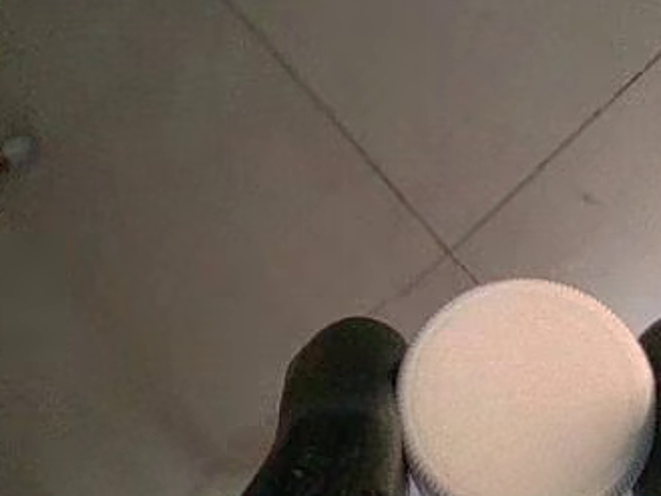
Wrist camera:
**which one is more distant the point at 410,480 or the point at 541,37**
The point at 541,37

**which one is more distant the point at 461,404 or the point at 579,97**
The point at 579,97

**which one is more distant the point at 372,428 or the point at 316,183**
The point at 316,183

